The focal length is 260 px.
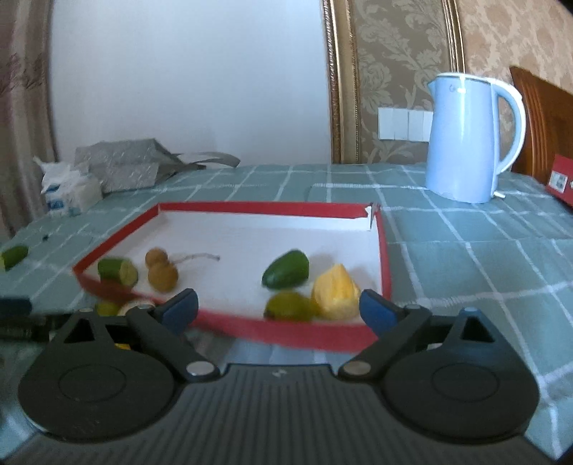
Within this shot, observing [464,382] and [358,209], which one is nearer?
[464,382]

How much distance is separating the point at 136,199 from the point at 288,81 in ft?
1.792

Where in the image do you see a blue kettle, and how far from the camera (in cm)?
(462,139), 37.0 cm

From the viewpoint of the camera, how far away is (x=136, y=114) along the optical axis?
827mm

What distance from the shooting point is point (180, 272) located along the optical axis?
277mm

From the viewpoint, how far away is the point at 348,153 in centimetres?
69.5

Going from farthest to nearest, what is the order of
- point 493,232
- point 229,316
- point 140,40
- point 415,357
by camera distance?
point 140,40 > point 493,232 > point 229,316 > point 415,357

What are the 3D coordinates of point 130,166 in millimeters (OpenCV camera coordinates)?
(-365, -152, 581)

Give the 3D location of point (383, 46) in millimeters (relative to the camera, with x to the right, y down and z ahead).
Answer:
(284, -485, 556)

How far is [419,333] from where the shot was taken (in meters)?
0.071

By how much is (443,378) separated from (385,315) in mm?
56

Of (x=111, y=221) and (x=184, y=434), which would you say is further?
(x=111, y=221)

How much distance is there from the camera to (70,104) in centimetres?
83.3

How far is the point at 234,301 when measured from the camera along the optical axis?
0.233 m

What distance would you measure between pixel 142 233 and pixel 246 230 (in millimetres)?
154

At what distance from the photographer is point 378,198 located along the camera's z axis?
42.7 centimetres

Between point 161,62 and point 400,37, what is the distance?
76.5 centimetres

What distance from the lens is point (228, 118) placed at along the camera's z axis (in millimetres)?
798

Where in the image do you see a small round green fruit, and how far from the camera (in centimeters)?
(288, 306), 18.4 centimeters
